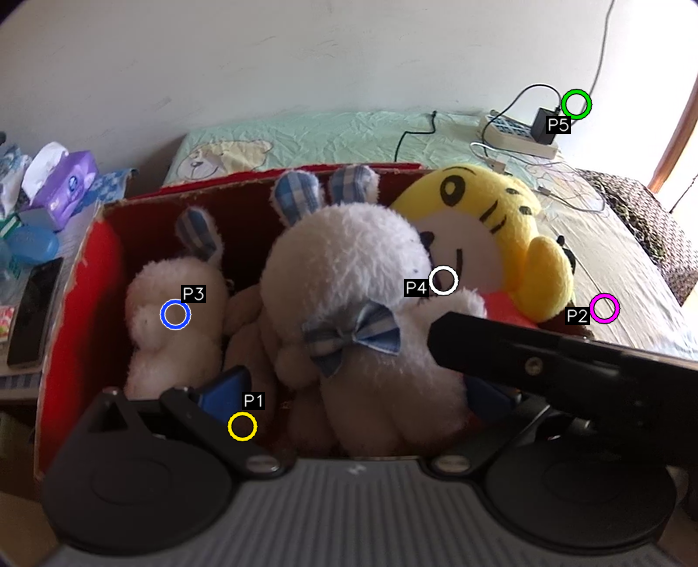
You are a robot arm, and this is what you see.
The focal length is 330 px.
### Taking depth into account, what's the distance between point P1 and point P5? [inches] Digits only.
37.8

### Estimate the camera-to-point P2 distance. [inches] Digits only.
12.6

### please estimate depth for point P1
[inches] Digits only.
5.7

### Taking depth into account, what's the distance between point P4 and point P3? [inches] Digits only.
5.5

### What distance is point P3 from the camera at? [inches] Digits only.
5.9

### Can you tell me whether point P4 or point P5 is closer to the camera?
point P4

